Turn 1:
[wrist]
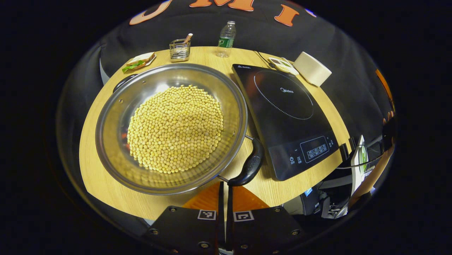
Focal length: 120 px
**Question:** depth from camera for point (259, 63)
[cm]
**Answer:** About 41.7 centimetres.

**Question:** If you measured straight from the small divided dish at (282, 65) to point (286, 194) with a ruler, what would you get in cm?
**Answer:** About 59.9 centimetres.

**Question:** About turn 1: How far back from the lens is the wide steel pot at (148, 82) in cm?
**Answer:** About 19.1 centimetres.

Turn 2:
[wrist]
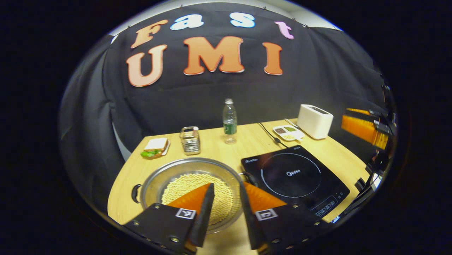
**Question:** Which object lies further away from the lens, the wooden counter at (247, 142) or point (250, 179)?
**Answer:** The wooden counter at (247, 142).

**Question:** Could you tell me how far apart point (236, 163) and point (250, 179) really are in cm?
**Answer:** About 13.2 centimetres.

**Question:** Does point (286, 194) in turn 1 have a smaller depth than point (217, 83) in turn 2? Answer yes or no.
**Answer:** Yes.

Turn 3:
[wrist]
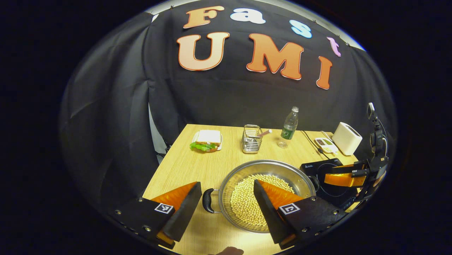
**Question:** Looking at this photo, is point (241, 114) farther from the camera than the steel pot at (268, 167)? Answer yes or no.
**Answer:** Yes.

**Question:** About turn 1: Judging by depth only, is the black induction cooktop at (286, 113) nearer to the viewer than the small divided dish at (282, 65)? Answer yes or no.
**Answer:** Yes.

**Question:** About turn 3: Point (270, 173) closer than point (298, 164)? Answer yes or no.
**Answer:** Yes.

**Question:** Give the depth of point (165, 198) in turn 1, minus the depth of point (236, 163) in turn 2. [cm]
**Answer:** -24.8 centimetres.

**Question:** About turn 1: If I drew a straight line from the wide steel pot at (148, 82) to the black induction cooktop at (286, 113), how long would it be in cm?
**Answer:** About 31.9 centimetres.

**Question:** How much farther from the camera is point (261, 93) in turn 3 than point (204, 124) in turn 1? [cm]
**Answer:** 43.0 centimetres.

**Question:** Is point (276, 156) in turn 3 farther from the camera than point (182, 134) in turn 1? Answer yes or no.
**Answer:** Yes.

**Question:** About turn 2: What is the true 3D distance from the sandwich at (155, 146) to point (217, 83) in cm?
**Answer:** About 51.8 centimetres.

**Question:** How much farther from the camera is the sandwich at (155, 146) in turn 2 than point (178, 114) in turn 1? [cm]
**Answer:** 22.6 centimetres.

